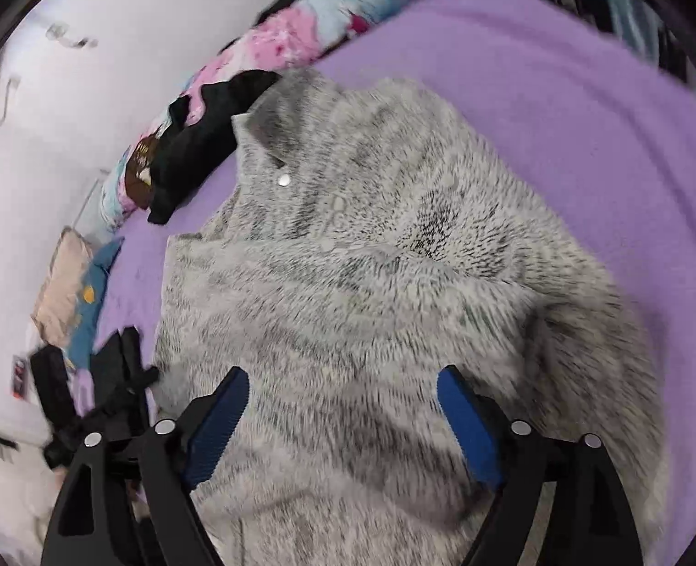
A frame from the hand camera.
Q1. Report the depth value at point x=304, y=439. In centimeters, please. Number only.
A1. 14.3

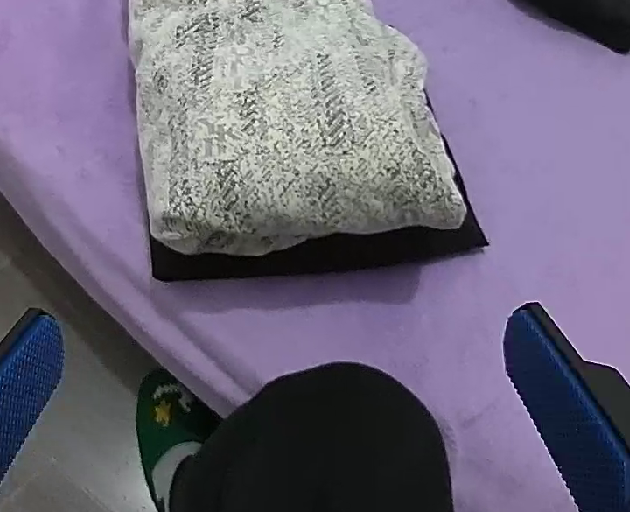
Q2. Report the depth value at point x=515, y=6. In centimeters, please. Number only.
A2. 80.3

